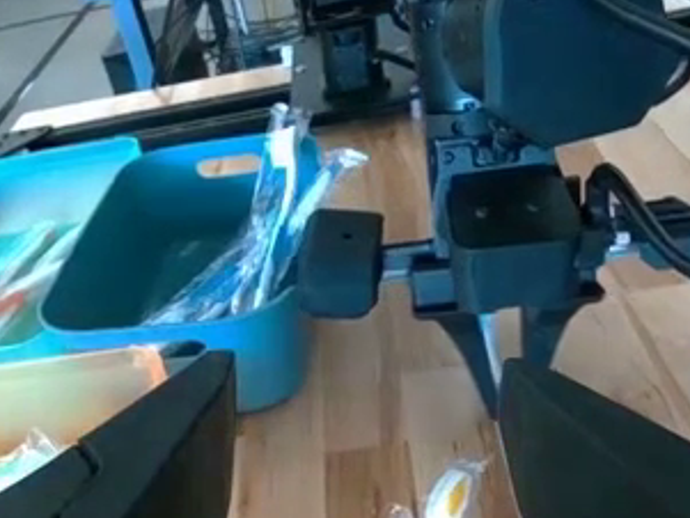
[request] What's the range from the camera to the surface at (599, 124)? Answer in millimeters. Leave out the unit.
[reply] 242
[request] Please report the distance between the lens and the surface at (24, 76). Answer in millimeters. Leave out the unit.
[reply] 3816
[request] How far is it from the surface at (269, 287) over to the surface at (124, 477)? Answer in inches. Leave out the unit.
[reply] 14.9
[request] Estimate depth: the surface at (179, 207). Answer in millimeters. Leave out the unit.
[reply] 550
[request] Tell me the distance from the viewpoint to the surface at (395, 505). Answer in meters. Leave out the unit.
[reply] 0.352
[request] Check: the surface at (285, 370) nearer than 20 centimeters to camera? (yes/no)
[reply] no
